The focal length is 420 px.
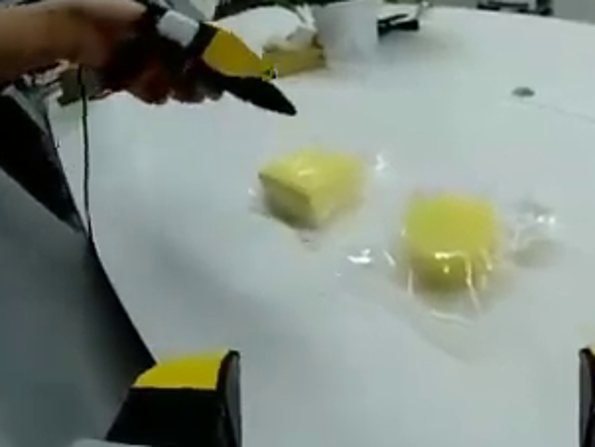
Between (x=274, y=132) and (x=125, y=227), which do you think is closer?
(x=125, y=227)

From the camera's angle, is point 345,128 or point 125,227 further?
point 345,128

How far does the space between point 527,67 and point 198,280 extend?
0.64 meters

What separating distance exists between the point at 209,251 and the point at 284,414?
0.20 m

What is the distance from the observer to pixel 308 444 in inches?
9.39

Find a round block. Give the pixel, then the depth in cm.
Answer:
(448,239), 29.6 cm

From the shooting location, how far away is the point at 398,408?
0.24 metres

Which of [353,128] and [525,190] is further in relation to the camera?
[353,128]

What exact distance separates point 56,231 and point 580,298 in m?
0.55

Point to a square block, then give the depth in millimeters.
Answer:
(310,184), 398 millimeters

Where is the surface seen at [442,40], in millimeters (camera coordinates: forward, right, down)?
(844, 318, -419)

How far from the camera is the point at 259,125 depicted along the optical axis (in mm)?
653

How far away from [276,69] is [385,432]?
2.373 feet

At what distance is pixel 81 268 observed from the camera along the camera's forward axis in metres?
0.45

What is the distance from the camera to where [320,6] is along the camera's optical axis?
0.78m

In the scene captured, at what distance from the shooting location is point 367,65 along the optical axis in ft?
2.55

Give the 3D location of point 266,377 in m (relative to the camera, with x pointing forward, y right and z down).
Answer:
(0.287, -0.026, 0.110)

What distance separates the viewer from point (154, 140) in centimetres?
71.2

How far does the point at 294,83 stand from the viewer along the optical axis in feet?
2.57
